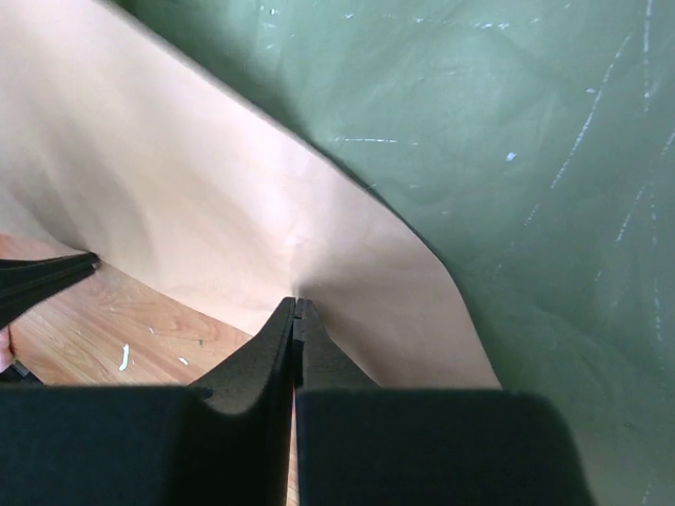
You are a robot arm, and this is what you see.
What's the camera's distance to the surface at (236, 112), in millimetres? 134 mm
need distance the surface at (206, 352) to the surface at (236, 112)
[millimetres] 117 mm
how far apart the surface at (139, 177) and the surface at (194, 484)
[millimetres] 163 mm
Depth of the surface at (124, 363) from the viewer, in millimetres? 271 mm
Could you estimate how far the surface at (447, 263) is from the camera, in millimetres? 115 mm
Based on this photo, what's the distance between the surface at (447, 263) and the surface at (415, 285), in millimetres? 12 mm
